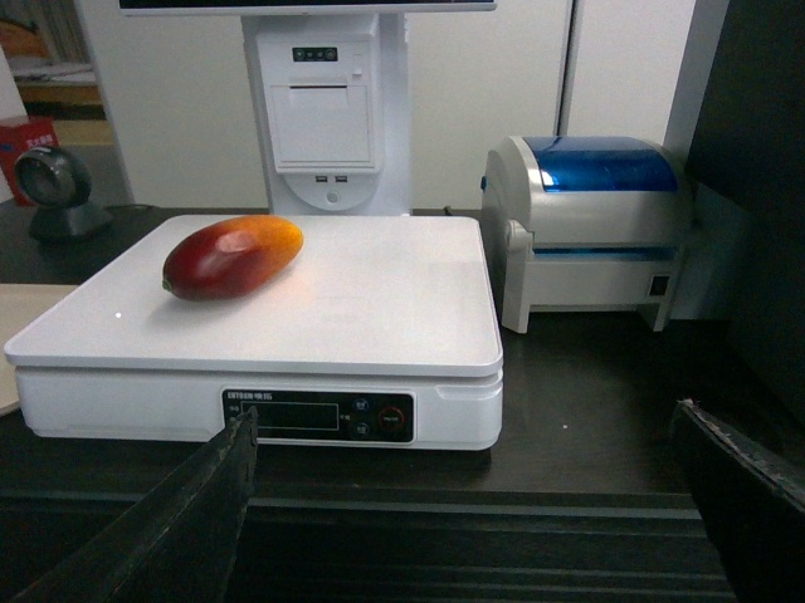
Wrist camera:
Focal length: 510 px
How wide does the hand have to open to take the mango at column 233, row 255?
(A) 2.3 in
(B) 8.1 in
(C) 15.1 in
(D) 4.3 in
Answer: A
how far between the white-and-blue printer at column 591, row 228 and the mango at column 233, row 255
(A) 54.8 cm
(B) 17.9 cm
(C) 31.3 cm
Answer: C
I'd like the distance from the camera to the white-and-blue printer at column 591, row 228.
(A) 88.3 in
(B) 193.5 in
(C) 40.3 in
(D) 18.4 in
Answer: D
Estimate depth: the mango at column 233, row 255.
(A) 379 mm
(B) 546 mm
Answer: A
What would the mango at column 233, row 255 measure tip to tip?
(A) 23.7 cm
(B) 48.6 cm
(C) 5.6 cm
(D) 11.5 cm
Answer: D
